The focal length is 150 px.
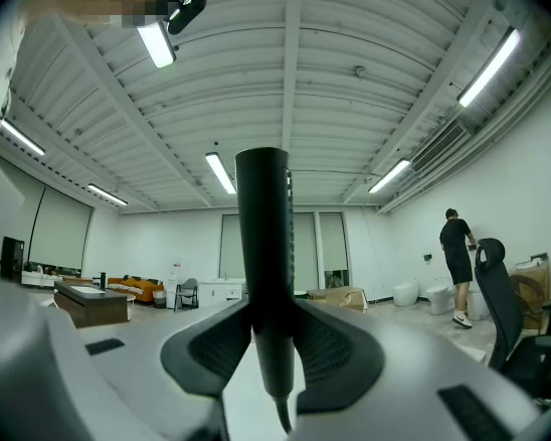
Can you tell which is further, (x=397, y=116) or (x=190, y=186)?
(x=190, y=186)

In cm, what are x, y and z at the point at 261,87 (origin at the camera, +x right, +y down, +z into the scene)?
(-14.3, -149.8, 138.6)

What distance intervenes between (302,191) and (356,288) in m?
2.528

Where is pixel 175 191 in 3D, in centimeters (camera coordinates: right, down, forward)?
(-255.1, -74.4, 342.3)

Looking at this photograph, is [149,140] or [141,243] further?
[141,243]

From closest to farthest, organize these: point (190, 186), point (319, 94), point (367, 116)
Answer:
point (319, 94) < point (367, 116) < point (190, 186)

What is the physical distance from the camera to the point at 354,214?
4175 mm

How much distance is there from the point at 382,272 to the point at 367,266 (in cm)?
50.9

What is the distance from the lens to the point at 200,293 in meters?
2.952

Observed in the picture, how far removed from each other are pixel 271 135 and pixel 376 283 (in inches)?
169.35

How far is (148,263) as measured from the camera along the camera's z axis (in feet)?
11.284

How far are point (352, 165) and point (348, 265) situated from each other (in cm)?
256.3

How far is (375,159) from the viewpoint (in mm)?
2482

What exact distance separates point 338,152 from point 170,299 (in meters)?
4.778

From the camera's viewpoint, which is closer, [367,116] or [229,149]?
[367,116]

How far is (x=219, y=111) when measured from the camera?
1630mm

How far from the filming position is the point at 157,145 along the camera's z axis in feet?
5.967

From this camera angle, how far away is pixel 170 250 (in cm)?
361.9

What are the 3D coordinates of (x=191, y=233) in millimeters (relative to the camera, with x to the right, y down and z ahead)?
(-2295, 340, 3817)

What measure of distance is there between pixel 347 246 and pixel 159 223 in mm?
5469

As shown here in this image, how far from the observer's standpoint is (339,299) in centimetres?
223.4

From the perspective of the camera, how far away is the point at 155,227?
379.2cm

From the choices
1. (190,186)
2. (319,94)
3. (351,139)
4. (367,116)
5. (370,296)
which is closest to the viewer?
(319,94)
